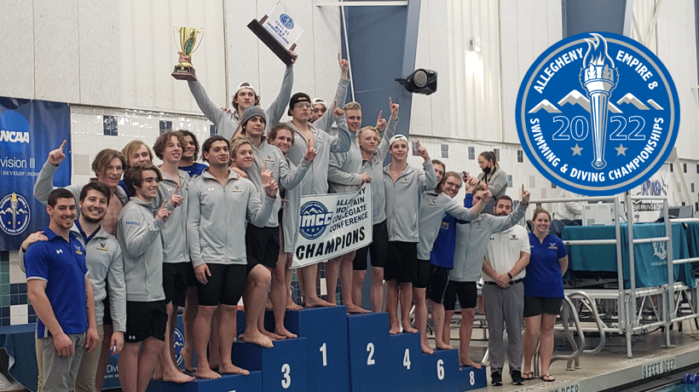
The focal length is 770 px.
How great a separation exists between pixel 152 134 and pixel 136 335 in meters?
3.76

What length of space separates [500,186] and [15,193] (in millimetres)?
4507

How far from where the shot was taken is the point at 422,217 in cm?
678

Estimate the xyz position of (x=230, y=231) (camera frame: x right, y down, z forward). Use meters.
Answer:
(-0.79, 0.24, 5.17)

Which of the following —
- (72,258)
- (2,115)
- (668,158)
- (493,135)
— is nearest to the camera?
(72,258)

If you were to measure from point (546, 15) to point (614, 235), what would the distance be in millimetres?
6122

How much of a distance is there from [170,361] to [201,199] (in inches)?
42.2

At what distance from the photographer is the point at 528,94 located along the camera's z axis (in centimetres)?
1209

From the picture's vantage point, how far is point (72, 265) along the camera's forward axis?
14.3ft

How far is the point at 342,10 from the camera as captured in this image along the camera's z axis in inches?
390

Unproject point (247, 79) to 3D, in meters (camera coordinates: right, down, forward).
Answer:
(-1.19, -1.36, 9.05)

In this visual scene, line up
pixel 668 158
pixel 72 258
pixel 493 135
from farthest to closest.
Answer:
pixel 668 158 → pixel 493 135 → pixel 72 258

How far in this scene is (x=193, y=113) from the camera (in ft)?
28.0

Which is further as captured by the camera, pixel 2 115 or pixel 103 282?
pixel 2 115

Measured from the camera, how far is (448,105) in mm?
11922

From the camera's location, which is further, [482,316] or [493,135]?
[493,135]

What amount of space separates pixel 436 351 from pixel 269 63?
4230mm

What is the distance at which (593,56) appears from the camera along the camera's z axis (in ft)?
35.3

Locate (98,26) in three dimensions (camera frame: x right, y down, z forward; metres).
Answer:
(-2.49, -1.68, 7.67)

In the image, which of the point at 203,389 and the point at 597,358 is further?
the point at 597,358

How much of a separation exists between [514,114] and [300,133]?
25.4 feet

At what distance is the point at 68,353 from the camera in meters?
4.32

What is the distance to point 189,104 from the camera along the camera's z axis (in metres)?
8.50
